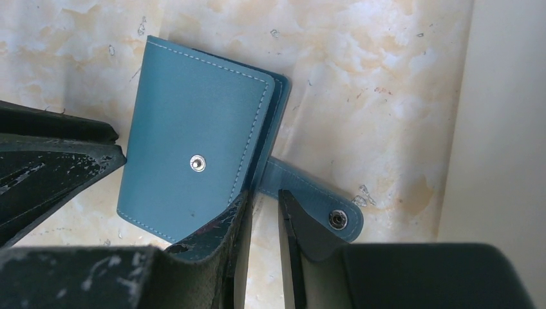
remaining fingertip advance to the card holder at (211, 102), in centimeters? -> Close to 2.7 cm.
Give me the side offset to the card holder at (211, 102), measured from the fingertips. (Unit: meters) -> 0.026 m left.
